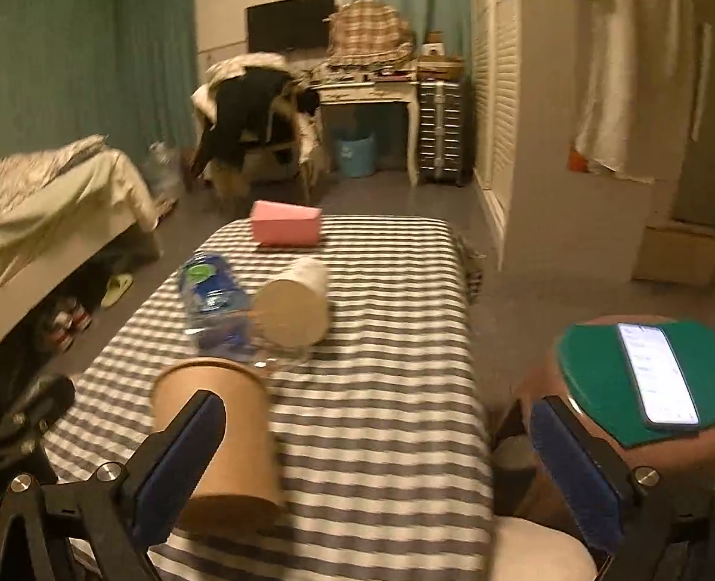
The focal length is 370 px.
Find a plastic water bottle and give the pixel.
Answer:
(213, 300)

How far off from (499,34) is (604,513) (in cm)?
197.7

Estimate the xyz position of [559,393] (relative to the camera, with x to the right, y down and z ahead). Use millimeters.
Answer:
(210, 109, 332)

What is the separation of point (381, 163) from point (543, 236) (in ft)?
5.55

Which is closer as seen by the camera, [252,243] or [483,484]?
[483,484]

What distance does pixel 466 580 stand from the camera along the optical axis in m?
0.15

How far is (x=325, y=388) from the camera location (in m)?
0.30

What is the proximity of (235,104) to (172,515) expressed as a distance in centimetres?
174.5

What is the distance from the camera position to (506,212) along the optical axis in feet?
4.07

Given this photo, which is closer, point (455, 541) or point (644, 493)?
point (644, 493)

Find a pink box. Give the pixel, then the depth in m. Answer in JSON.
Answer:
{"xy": [285, 231], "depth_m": 0.510}

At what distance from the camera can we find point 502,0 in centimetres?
124.9

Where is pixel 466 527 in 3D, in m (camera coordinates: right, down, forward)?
(0.064, 0.144, 0.183)

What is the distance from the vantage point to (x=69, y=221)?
3.567ft

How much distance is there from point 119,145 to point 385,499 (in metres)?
3.79

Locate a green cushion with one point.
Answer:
(712, 370)

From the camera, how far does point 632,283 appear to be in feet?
4.06

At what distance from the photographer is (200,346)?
0.35 m

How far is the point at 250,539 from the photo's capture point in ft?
0.60

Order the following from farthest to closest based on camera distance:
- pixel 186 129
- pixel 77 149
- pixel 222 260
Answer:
pixel 186 129, pixel 77 149, pixel 222 260
